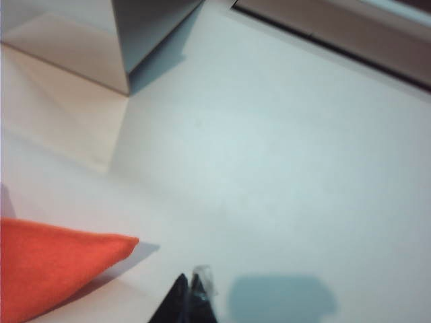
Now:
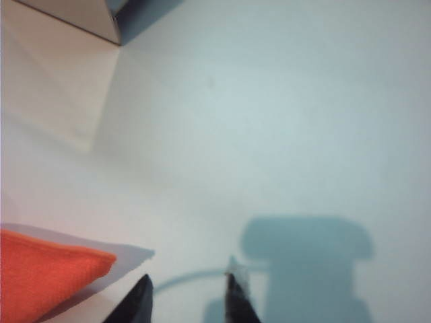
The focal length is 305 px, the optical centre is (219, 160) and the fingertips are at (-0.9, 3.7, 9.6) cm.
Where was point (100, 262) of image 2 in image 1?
[127, 244]
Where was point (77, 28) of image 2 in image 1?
[93, 82]
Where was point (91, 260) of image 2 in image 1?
[120, 243]
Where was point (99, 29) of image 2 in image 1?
[112, 84]
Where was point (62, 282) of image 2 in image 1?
[97, 261]
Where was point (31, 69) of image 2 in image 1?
[56, 111]
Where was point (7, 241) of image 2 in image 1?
[52, 233]
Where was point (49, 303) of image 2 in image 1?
[86, 277]
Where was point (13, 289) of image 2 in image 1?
[57, 270]
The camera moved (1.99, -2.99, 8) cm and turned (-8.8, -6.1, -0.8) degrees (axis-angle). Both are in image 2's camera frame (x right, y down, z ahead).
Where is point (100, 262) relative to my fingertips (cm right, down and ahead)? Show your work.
Same point in image 1: (127, 244)
Lens distortion: small
Without the rotation = (127, 244) rotated by (8.8, 6.1, 0.8) degrees = (163, 193)
Disparity in y = 193 − 262 = -69 px
Pixels from centre = 193 − 160 = 33 px
Depth = (focal length × move down − pixels from centre × move ahead) / disparity = (305 × (-2.99) − 33 × 8) / (-69) = (-911.95 − 264) / (-69) = -1175.95 / (-69) = 17.0 cm
Right of the camera = (x − centre x) × depth / focal length = (100 − 219) × 17.0 / 305 = -6.6 cm
Down from the camera = (y − centre y) × depth / focal length = (262 − 160) × 17.0 / 305 = 5.7 cm
Offset = (right, down, depth) − fingertips = (-6.6, 5.7, 17.0) − (-0.9, 3.7, 9.6) = (-5.7, 2.0, 7.4) cm
Would the fingertips close on that exact spot? no
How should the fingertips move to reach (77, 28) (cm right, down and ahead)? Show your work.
Same point in image 1: (93, 82)
Lens distortion: small
Without the rotation = (93, 82) rotated by (8.8, 6.1, 0.8) degrees = (126, 32)
Disparity in x = 126 − 77 = 49 px
Pixels from centre = 126 − 219 = -93 px
Depth = (focal length × move right − pixels from centre × move ahead) / disparity = (305 × 1.99 − (-93) × 8) / 49 = (606.95 − (-744)) / 49 = 1350.95 / 49 = 27.6 cm
Right of the camera ≈ -12.7 cm
Down from the camera ≈ -11.8 cm
Offset = (right, down, depth) − fingertips = (-12.7, -11.8, 27.6) − (-0.9, 3.7, 9.6) = (-11.8, -15.5, 18.0) cm
Would the fingertips close on that exact spot? no
